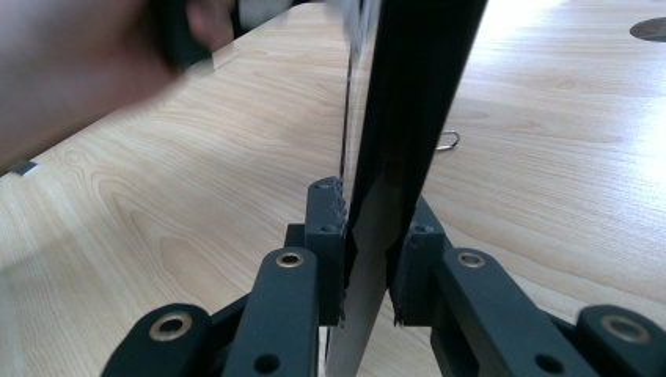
which is nearer, the spot at (195, 29) or the spot at (110, 252)
Answer in a sentence. -> In the comparison between the spot at (195, 29) and the spot at (110, 252), the closer to the camera is the spot at (195, 29).
How far is the spot at (195, 29) from the spot at (347, 234)? No need to be exact. Answer in a sentence. -> The spot at (347, 234) lies at a distance from the spot at (195, 29) of about 16 cm.
closest to cam between the spot at (443, 358) and the spot at (561, 208)? Answer in a sentence. -> Of the spot at (443, 358) and the spot at (561, 208), the shallower in depth is the spot at (443, 358).
What depth does the camera see the spot at (214, 215) at? No need to be exact. Answer in a sentence. -> The spot at (214, 215) has a depth from the camera of 26 cm.
